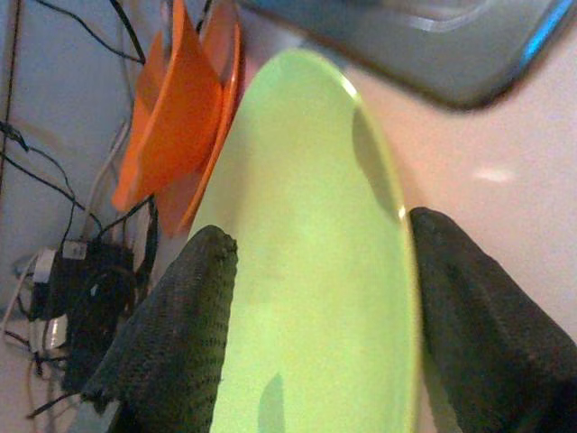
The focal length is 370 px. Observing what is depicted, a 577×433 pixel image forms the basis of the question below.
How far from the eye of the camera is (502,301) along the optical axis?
6.5 cm

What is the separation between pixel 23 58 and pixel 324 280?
1.612 ft

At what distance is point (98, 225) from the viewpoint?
0.596m

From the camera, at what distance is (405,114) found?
12.4 centimetres

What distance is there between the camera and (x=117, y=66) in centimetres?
47.0

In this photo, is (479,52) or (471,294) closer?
(471,294)

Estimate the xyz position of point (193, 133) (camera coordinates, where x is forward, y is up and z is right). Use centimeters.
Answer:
(28.7, 6.9, -7.4)

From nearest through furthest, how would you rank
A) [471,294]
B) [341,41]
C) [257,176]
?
[471,294] < [341,41] < [257,176]

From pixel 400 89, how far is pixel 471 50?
0.026 meters

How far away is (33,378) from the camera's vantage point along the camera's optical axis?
0.578m

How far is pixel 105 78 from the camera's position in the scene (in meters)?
0.476

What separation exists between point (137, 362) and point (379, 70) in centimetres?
12.8

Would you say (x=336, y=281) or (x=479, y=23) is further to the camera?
(x=336, y=281)

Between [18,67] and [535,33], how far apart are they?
539mm

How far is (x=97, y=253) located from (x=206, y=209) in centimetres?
39.7

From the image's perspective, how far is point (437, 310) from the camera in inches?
3.10

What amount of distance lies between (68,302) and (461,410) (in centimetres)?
59.7

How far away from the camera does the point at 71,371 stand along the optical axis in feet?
1.303

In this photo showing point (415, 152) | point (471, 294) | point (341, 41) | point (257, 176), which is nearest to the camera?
point (471, 294)

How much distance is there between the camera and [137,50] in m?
0.426

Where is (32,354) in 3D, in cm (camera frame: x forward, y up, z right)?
(59.3, -21.9, -41.4)

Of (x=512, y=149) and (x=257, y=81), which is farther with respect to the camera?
(x=257, y=81)

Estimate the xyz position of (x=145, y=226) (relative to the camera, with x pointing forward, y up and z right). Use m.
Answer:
(0.554, -0.010, -0.215)
